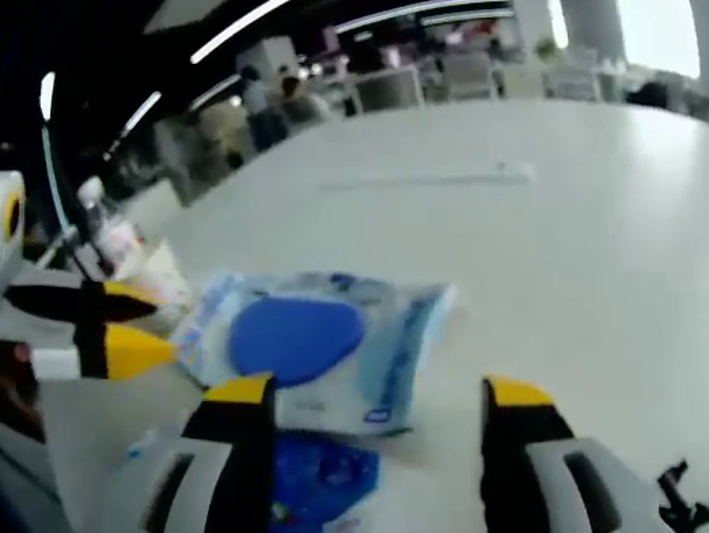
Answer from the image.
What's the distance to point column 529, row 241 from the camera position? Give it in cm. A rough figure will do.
21
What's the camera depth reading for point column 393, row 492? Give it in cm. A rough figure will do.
10
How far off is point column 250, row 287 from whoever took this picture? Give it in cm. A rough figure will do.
25
